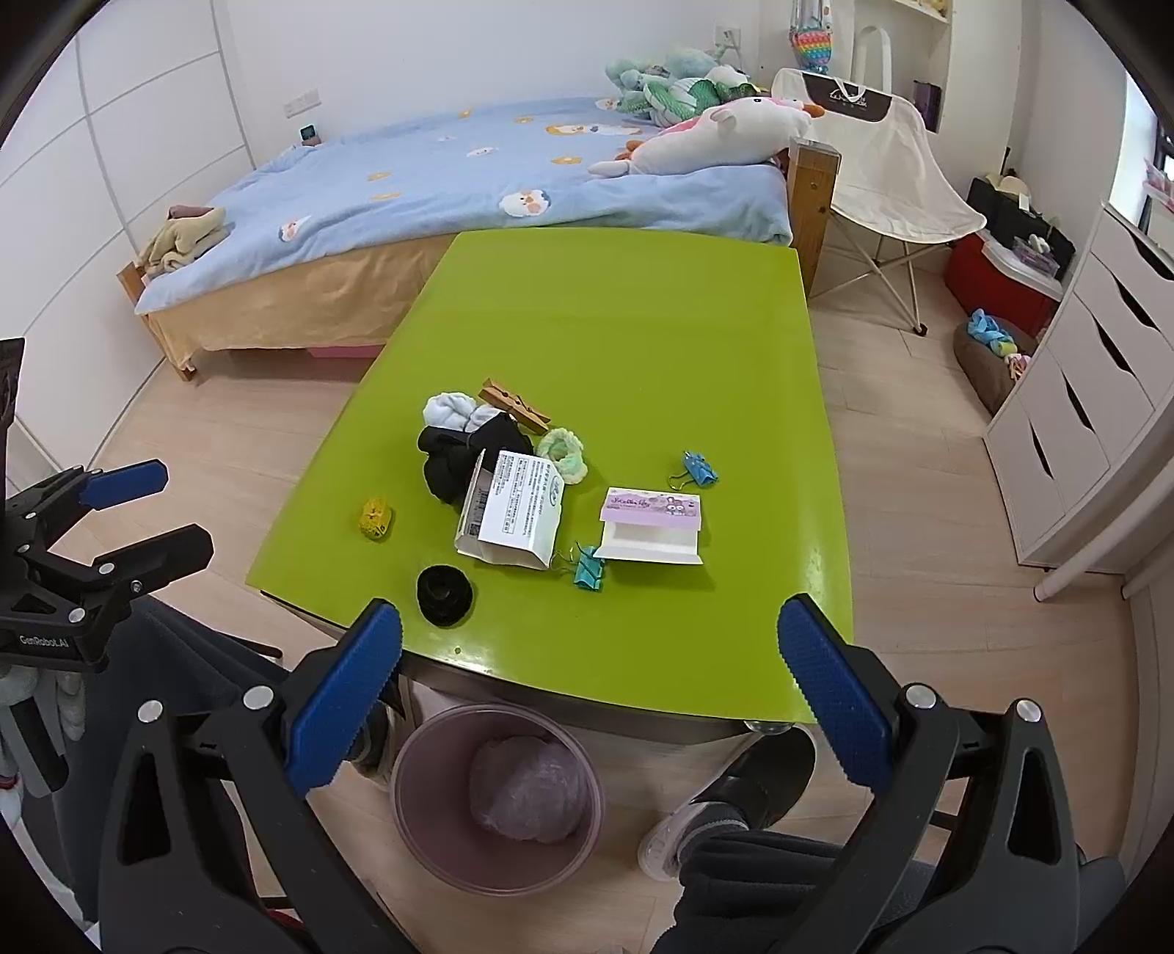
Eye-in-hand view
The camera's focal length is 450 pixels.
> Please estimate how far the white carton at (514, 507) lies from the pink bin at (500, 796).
17.9 in
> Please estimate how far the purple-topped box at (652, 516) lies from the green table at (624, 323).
9.2 in
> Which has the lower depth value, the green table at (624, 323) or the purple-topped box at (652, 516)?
the purple-topped box
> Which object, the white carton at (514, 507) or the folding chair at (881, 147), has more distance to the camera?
the folding chair
